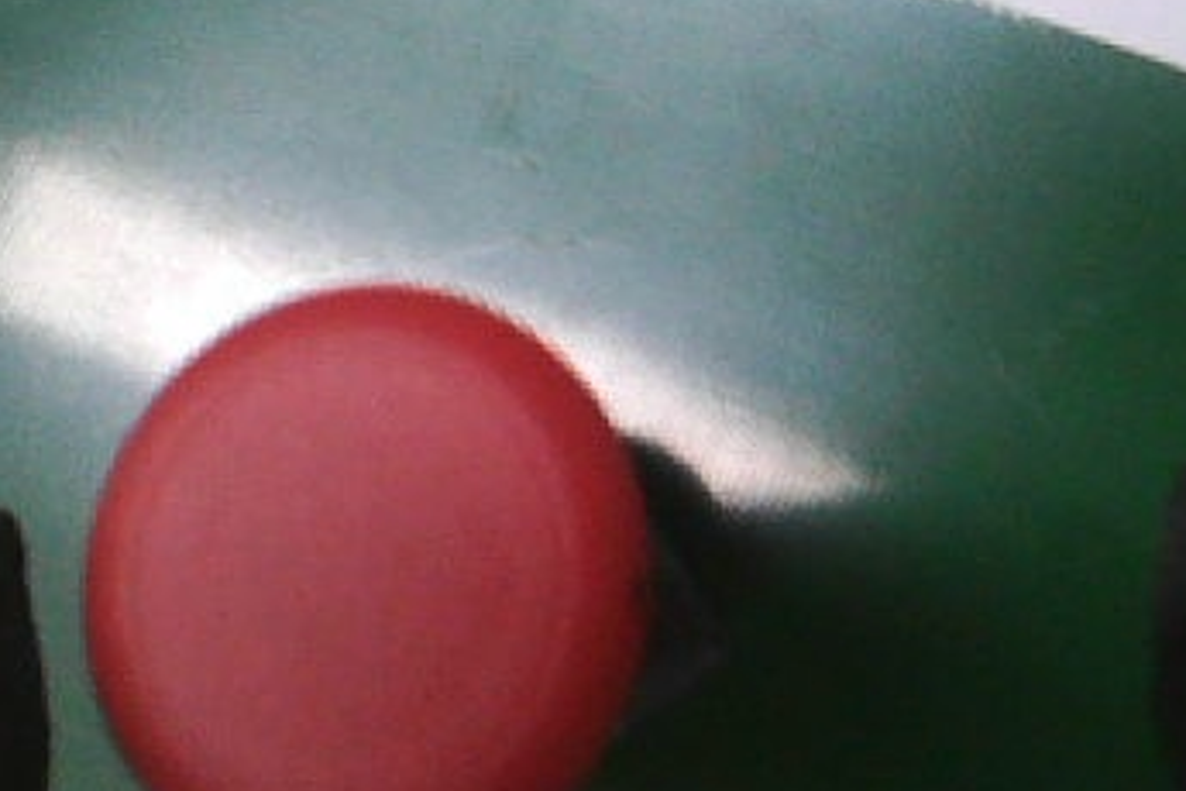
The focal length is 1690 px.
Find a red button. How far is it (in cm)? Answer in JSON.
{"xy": [372, 562], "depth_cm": 10.5}
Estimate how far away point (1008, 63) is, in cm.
18.9
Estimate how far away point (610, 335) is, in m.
0.186
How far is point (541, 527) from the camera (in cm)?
10.4
